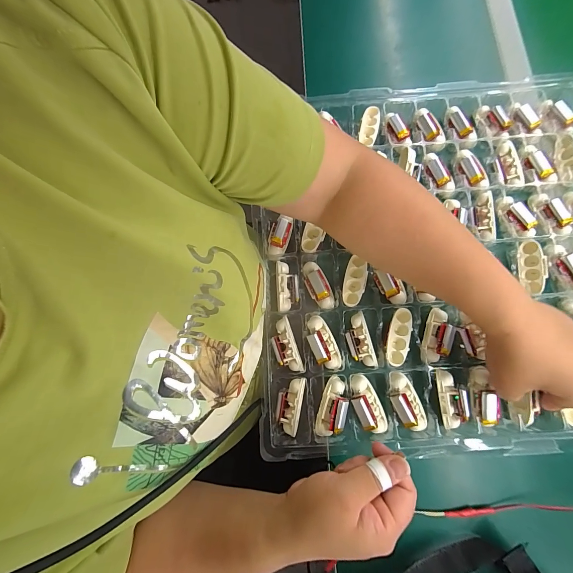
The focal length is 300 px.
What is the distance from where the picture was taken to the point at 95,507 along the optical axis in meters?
0.183

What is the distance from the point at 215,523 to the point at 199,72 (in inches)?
14.07

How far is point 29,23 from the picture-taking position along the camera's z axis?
4.64 inches

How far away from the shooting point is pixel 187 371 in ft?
0.785

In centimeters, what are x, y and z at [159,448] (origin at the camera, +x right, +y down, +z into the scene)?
(-9.3, 11.8, 21.7)

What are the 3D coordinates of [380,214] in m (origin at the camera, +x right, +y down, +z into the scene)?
(0.081, -0.062, 0.258)

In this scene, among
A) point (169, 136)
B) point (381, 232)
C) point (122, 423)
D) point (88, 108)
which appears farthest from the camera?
point (381, 232)

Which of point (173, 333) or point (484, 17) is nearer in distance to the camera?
point (173, 333)

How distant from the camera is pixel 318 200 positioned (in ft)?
0.880

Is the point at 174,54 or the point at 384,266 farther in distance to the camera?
the point at 384,266

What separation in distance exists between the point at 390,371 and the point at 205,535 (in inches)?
9.34

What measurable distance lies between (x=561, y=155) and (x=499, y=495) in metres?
0.424

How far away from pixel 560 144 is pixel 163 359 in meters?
0.536

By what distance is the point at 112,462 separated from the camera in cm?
19.5

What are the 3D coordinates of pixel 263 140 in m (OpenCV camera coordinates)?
(-0.016, -0.100, 0.205)

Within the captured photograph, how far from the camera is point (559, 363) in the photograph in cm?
24.3

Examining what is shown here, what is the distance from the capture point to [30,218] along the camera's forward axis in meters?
0.141

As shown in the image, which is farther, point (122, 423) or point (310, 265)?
point (310, 265)

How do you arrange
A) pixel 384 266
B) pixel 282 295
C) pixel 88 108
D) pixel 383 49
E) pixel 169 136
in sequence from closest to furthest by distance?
1. pixel 88 108
2. pixel 169 136
3. pixel 384 266
4. pixel 282 295
5. pixel 383 49

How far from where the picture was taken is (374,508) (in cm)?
23.8

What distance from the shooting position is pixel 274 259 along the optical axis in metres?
0.377

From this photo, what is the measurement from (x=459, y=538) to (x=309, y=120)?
0.433 meters

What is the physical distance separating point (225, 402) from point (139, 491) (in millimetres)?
83
